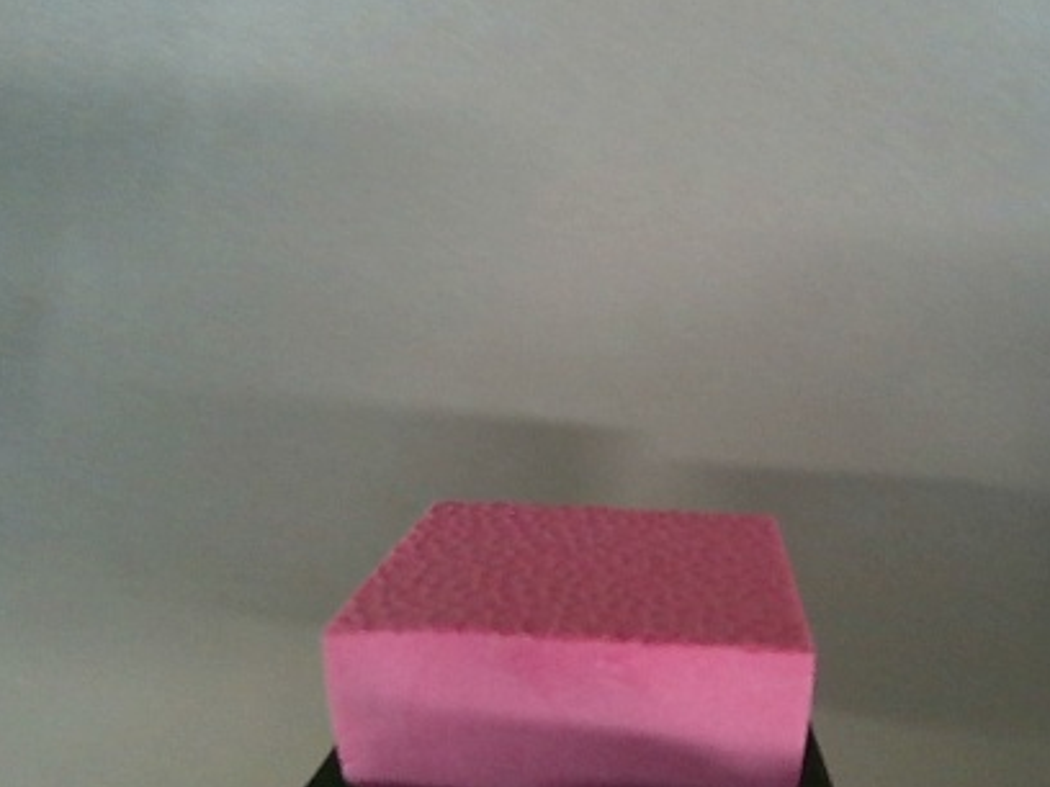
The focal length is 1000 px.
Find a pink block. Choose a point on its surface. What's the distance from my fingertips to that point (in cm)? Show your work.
Where the fingertips would meet: at (583, 783), depth ~ 16.4 cm
Pink block: at (572, 685), depth ~ 12.1 cm
Forward = object depth - fingertip depth = 12.1 - 16.4 = -4.3 cm
Right of the fingertips ~ 0.1 cm
Down from the fingertips ~ -2.8 cm
Straight-line distance = sqrt(forward**2 + right**2 + down**2) = sqrt((-4.3)**2 + 0.1**2 + (-2.8)**2) = 5.1 cm
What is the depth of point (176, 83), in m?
0.23
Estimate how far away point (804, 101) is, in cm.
22.1
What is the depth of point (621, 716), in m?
0.12
